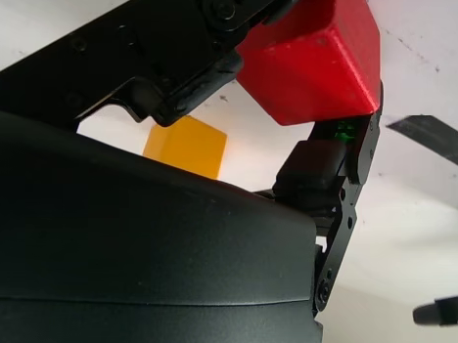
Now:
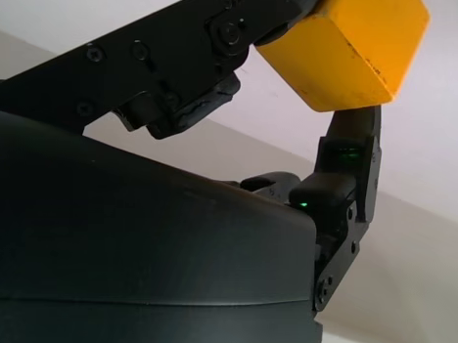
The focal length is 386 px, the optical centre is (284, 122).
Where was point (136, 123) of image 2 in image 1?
on the gripper
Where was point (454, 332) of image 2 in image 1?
out of view
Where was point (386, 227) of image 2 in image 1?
hidden
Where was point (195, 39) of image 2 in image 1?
on the gripper
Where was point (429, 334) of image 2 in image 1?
out of view
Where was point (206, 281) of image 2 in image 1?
on the gripper
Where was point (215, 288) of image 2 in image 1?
on the gripper
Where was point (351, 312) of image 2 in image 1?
out of view
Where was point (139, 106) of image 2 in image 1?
on the gripper
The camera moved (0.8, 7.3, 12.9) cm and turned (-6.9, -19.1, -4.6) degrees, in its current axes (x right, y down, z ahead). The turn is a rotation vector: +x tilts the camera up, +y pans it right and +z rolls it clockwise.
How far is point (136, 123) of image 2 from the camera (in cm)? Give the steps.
In image 1: it moves with the camera, so can't triangulate
Depth ~ 8.5 cm
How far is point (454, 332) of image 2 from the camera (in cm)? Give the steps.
In image 1: out of view, so can't triangulate
Depth ~ 77.3 cm
